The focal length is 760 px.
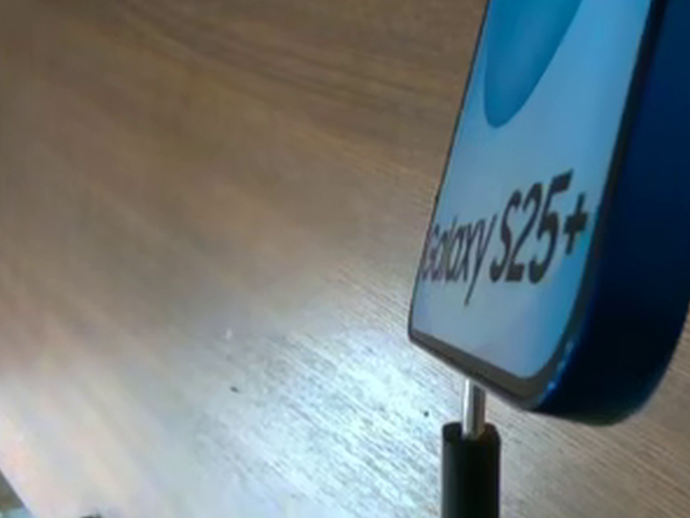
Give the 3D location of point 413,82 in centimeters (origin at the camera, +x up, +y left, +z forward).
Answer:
(6.9, -2.8, 30.2)

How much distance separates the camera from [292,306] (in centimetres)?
36.5

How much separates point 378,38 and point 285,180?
0.273 ft

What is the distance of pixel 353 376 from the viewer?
333 mm

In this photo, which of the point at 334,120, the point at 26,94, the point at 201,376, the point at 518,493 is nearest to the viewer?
the point at 518,493

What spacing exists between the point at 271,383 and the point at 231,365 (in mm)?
34

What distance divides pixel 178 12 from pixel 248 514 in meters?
0.27

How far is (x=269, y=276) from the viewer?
14.85 inches

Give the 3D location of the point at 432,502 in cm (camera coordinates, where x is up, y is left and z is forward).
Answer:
(-9.8, -3.5, 29.8)

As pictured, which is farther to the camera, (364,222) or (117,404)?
(117,404)

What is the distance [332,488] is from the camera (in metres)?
0.35

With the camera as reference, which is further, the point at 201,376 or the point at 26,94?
the point at 26,94

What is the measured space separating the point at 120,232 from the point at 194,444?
0.465 feet

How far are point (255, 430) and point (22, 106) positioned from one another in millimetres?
341

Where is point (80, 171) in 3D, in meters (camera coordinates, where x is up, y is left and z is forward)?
(0.056, 0.167, 0.532)

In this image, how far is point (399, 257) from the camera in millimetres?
309

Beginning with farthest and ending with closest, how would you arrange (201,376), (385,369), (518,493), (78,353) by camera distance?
1. (78,353)
2. (201,376)
3. (385,369)
4. (518,493)

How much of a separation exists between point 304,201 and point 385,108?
65mm

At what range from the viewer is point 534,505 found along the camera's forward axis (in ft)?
0.85

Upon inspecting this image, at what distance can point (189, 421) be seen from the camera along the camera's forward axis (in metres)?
0.44

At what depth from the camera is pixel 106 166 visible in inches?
19.81

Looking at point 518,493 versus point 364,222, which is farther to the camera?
point 364,222

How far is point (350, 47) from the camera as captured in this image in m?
0.33
